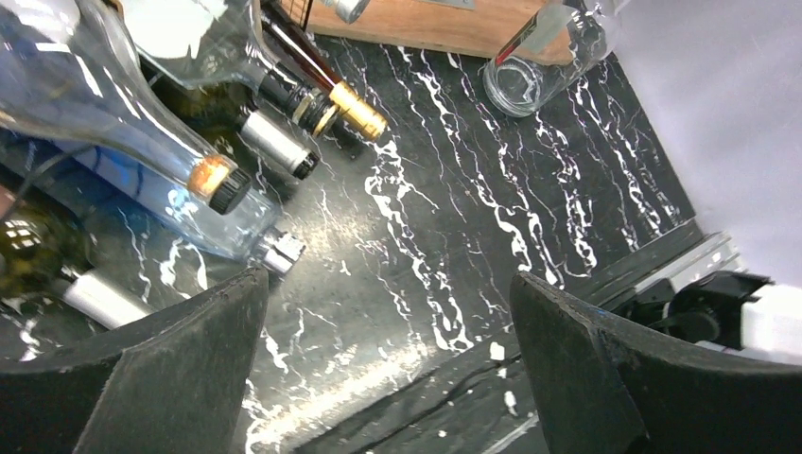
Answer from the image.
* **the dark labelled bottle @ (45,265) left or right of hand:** left
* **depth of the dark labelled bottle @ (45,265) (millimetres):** 273
